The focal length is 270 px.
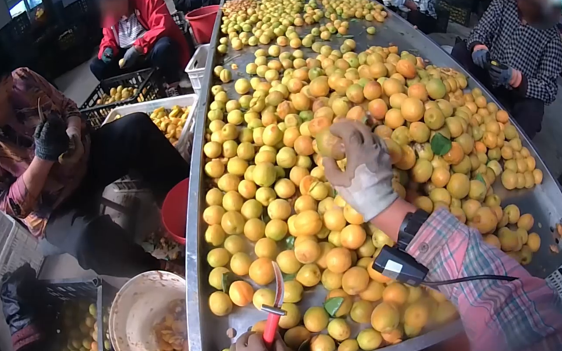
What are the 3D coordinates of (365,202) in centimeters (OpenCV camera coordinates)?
(11.1, 3.5, 33.8)

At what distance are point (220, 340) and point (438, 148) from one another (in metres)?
0.572

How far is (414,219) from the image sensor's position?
1.004ft

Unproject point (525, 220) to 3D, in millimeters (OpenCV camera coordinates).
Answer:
(618, 109, 454)

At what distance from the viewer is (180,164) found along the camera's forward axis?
3.191 feet

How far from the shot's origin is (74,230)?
48.3cm

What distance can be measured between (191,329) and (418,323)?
15.07 inches

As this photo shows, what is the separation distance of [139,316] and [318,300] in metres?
0.542

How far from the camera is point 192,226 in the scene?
51.3 centimetres

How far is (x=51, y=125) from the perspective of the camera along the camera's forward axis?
437 mm

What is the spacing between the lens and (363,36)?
1.152 metres

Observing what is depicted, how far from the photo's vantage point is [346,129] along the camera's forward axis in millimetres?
342

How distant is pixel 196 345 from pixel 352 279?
28.7 cm

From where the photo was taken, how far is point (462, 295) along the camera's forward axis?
24.4 centimetres

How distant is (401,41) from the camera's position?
1.174 metres

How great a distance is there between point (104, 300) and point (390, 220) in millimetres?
784

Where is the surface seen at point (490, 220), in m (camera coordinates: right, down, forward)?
(0.407, 0.085, 0.397)
